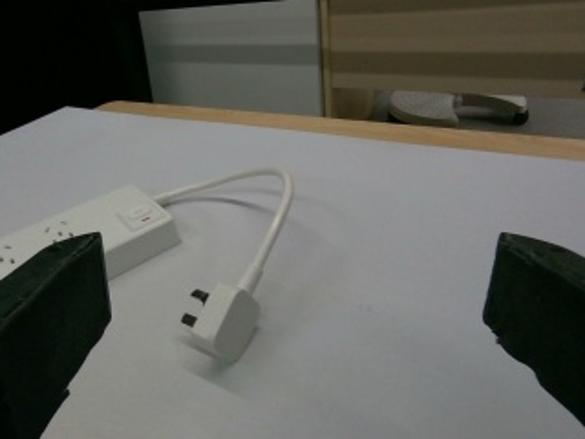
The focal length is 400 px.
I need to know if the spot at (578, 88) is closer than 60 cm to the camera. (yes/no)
No
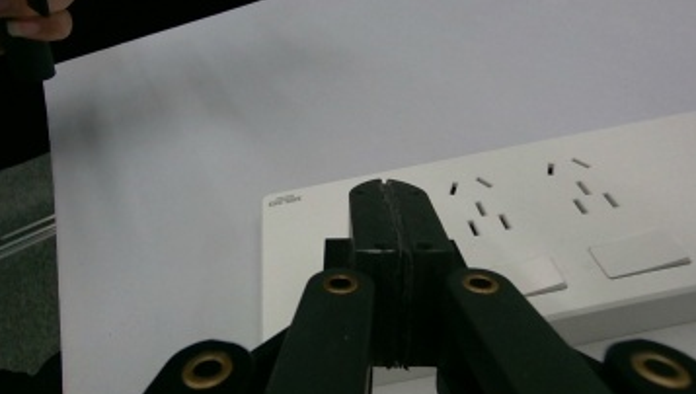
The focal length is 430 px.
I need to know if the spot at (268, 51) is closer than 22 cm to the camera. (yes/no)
No
